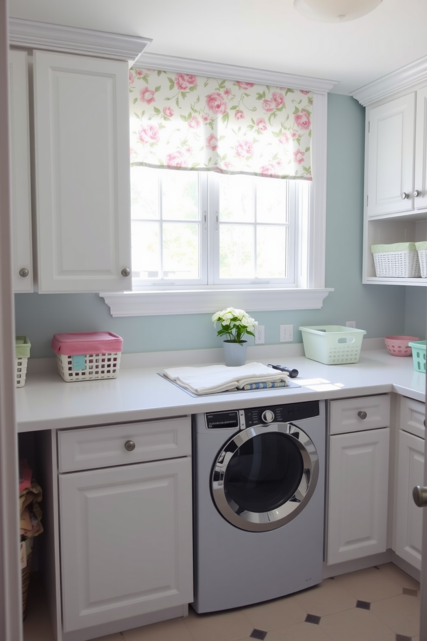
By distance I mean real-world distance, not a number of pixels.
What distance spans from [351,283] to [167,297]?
1.15 meters

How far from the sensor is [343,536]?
7.47 feet

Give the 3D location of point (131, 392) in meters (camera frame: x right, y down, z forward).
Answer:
(-0.33, 0.28, 2.10)

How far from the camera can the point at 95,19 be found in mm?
2029

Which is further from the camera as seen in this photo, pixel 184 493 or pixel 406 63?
pixel 406 63

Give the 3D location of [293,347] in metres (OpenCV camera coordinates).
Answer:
(0.44, 0.15, 2.92)

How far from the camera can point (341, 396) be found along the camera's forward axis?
2195 millimetres

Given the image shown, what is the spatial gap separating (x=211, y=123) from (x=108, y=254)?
0.93m

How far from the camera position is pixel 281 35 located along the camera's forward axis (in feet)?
7.29

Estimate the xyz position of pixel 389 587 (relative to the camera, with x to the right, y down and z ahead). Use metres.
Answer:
(0.75, 1.14, 2.28)

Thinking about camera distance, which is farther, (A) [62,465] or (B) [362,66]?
(B) [362,66]

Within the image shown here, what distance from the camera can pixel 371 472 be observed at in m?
2.31

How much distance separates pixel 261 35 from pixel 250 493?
6.15ft

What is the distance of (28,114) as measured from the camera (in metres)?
2.02

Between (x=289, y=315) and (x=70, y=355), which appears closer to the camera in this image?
(x=70, y=355)

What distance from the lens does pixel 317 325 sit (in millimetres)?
3018

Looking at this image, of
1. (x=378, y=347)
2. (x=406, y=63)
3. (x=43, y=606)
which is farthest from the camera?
(x=378, y=347)

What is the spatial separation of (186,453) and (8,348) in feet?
4.21

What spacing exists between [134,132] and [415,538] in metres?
2.17

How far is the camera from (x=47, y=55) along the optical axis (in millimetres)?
2027

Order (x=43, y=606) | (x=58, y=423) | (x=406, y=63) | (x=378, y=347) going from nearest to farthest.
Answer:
(x=58, y=423) → (x=43, y=606) → (x=406, y=63) → (x=378, y=347)

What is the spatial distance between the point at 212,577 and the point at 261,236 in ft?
5.60

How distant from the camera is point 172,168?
256cm
